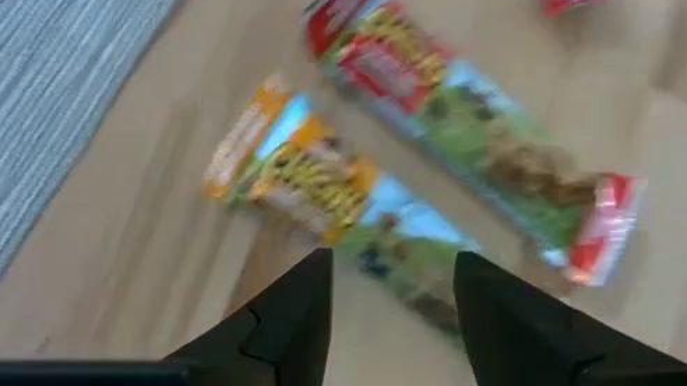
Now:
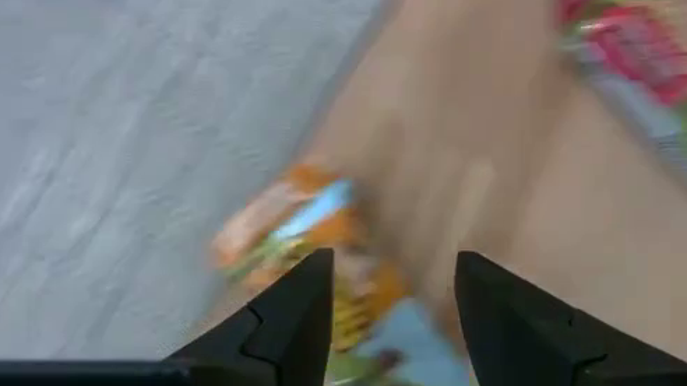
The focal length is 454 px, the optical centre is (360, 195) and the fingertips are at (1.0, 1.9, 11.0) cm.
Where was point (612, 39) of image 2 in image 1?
[359, 64]
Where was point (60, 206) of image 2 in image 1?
out of view
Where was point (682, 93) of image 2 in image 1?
[419, 101]
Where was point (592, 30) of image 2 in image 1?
[343, 57]
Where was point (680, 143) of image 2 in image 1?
[430, 141]
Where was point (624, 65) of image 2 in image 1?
[372, 83]
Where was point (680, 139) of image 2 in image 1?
[429, 138]
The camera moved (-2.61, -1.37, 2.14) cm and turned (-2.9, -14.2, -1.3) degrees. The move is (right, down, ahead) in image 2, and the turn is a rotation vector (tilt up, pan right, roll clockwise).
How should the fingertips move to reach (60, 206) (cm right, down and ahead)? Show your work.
Match in image 1: out of view, so can't triangulate
Depth ≈ 13.6 cm
Right of the camera = (x - centre x) · depth / focal length = (60 - 360) · 13.6 / 454 = -9.0 cm
Down from the camera = (y - centre y) · depth / focal length = (206 - 195) · 13.6 / 454 = 0.3 cm
Offset = (right, down, depth) - fingertips = (-9.0, 0.3, 13.6) - (1.0, 1.9, 11.0) = (-10.0, -1.6, 2.6) cm
Is that point where the fingertips would close? no
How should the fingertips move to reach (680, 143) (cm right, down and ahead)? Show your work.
Match in image 1: (430, 141)
Lens distortion: small
With the camera's turn undone = (430, 141) rotated by (2.9, 14.2, 1.3) degrees = (555, 116)
Disparity in x = 555 - 680 = -125 px
Pixels from centre = 555 - 360 = 195 px
Depth = (focal length · move right - pixels from centre · move ahead) / disparity = (454 · (-2.61) - 195 · 2.14) / (-125) = (-1184.94 - 417.3) / (-125) = -1602.24 / (-125) = 12.8 cm
Right of the camera = (x - centre x) · depth / focal length = (680 - 360) · 12.8 / 454 = 9.0 cm
Down from the camera = (y - centre y) · depth / focal length = (143 - 195) · 12.8 / 454 = -1.5 cm
Offset = (right, down, depth) - fingertips = (9.0, -1.5, 12.8) - (1.0, 1.9, 11.0) = (8.0, -3.4, 1.8) cm
Is that point where the fingertips would close? no
